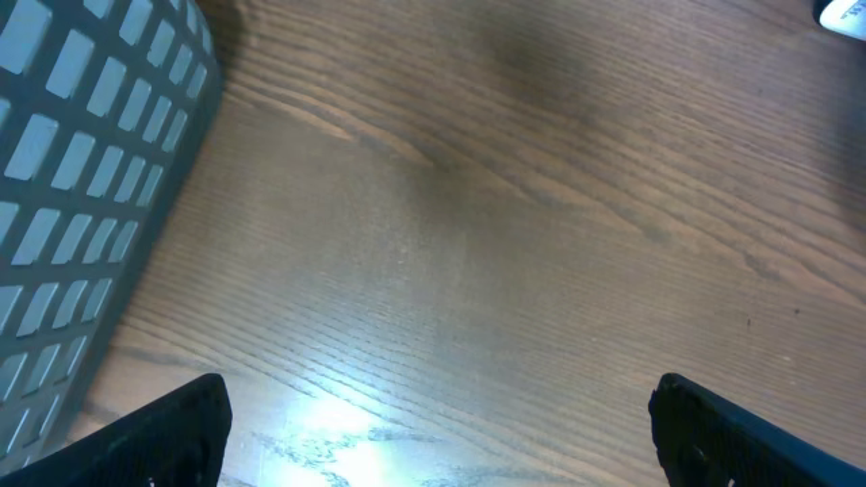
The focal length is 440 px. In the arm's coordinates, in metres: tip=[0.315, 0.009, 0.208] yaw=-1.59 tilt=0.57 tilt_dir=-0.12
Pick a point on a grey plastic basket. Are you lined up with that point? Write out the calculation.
Grey plastic basket: pixel (110, 72)
Spot straight below the gripper: (415, 324)
Offset right in the picture ≈ -0.140 m
Offset up in the picture ≈ 0.120 m
Picture right, in the arm's axes = (cos(yaw), sin(yaw)) = (cos(-1.59), sin(-1.59)) = (-0.019, -1.000)
Picture up, in the arm's axes = (-sin(yaw), cos(yaw)) = (1.000, -0.019)
Move = offset right × picture right + offset up × picture up = -0.140 × (-0.019, -1.000) + 0.120 × (1.000, -0.019) = (0.123, 0.138) m
New position = tip + move = (0.315, 0.009) + (0.123, 0.138) = (0.438, 0.147) m
Distance to move = √(0.123² + 0.138²) = 0.185 m
Lined up (within 0.02 m)? 0.185 ≥ 0.02, so no
